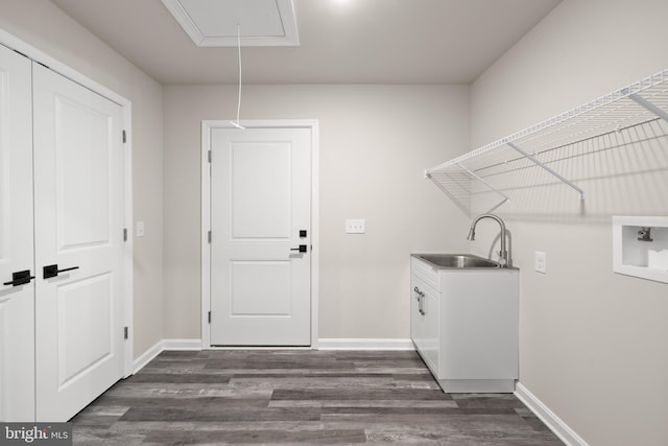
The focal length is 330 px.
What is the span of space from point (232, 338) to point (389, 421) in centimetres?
174

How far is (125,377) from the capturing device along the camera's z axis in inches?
102

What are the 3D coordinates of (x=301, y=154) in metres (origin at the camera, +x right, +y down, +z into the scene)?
(-0.31, -0.66, 3.14)

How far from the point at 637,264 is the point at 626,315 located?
24 centimetres

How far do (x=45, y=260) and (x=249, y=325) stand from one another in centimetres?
173

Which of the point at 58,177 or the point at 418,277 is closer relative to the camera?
the point at 58,177

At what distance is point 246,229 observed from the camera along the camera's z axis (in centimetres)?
315

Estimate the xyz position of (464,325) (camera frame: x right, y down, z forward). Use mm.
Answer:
(929, 725, 2330)

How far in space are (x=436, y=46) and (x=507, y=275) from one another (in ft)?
5.71

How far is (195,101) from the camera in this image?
3139mm

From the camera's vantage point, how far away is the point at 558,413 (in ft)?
6.39

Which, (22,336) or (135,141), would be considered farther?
(135,141)

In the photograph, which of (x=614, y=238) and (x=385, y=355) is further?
(x=385, y=355)

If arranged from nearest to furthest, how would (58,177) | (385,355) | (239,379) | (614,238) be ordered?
(614,238) < (58,177) < (239,379) < (385,355)

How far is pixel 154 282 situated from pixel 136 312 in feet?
1.12

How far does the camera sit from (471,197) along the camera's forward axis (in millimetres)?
3143

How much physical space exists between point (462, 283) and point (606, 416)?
3.22 feet

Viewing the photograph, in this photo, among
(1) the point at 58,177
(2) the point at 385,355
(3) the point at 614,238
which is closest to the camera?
(3) the point at 614,238

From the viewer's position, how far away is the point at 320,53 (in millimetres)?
2531

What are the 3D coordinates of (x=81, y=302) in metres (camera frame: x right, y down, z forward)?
(-1.65, 0.52, 2.15)

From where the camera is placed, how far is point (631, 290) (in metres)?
1.48

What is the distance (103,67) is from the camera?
2350 mm

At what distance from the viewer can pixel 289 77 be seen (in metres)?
2.97
